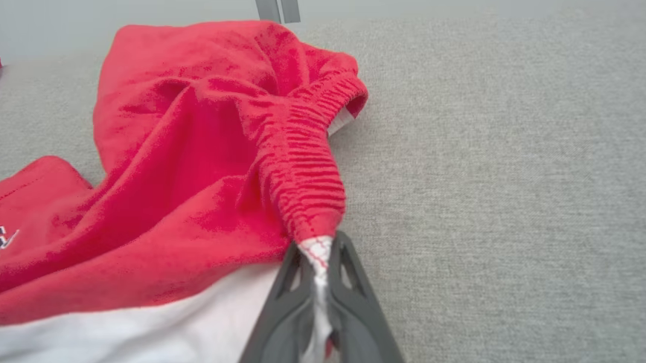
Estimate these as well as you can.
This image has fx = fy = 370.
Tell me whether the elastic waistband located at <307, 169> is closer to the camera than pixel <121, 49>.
yes
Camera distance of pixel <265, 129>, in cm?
13.1 cm
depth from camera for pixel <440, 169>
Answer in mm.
192 mm
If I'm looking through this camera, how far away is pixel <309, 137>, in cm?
12.9 cm
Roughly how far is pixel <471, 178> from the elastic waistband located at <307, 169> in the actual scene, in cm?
10.3 cm
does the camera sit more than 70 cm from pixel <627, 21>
no
